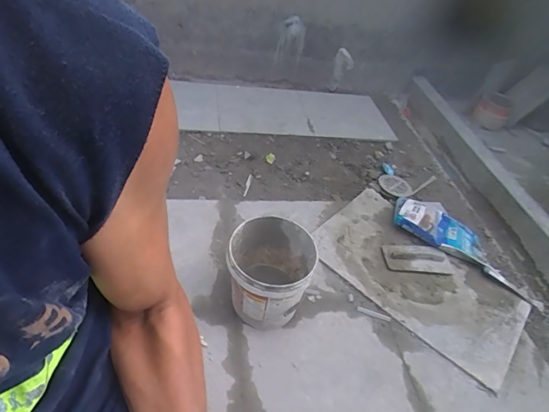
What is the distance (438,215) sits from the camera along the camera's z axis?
1726 mm

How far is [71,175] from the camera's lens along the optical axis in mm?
190

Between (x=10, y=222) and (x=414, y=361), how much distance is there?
1.411 meters

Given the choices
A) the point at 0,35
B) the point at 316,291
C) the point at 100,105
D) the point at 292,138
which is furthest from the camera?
the point at 292,138

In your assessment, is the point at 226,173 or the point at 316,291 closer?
the point at 316,291

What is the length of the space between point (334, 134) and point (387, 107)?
72.6 cm

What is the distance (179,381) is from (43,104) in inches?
10.96

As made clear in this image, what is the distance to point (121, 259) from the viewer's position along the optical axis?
268 millimetres

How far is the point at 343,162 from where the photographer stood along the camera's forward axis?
2169 mm

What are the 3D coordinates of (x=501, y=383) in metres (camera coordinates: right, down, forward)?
(0.779, 0.611, 1.283)

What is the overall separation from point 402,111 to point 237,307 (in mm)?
1904

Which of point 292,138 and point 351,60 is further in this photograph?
point 351,60

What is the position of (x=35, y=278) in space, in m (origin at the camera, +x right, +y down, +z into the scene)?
(-0.129, 0.039, 0.202)

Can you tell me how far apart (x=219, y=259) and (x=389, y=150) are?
1281mm

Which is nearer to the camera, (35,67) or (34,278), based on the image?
(35,67)

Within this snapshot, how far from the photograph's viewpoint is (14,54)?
15.6 cm

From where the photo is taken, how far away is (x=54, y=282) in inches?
8.61

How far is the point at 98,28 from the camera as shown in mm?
176

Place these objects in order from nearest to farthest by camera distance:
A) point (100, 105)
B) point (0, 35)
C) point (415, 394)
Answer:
point (0, 35) < point (100, 105) < point (415, 394)

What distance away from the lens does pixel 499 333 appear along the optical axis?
139.8 cm

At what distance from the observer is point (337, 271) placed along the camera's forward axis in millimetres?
1553

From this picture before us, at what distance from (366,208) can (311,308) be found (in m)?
0.607

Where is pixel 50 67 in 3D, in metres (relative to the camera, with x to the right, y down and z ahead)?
(-0.098, -0.061, 0.164)
